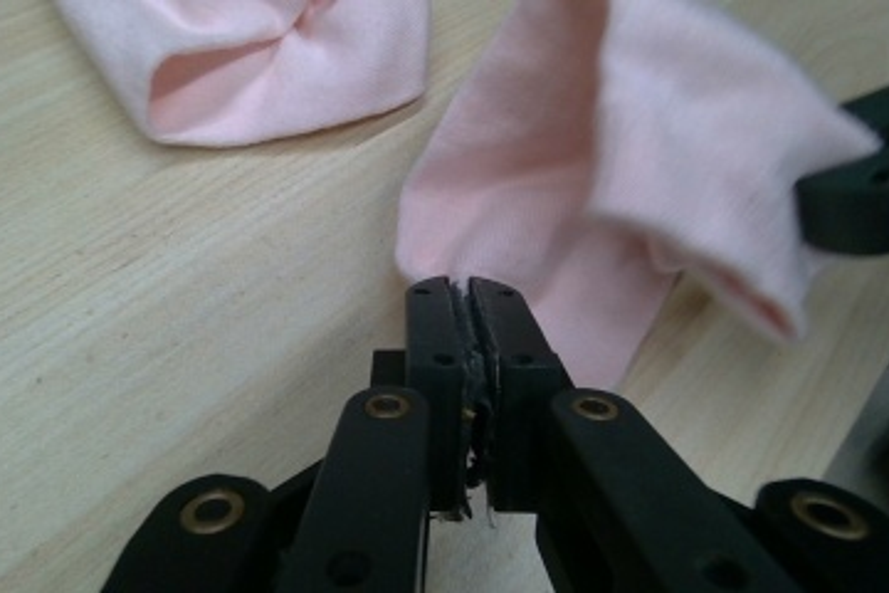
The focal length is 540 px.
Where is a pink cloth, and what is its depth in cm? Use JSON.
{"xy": [235, 72], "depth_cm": 13.8}
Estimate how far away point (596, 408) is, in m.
0.07
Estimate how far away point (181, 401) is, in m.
0.11
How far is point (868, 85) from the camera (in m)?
0.19
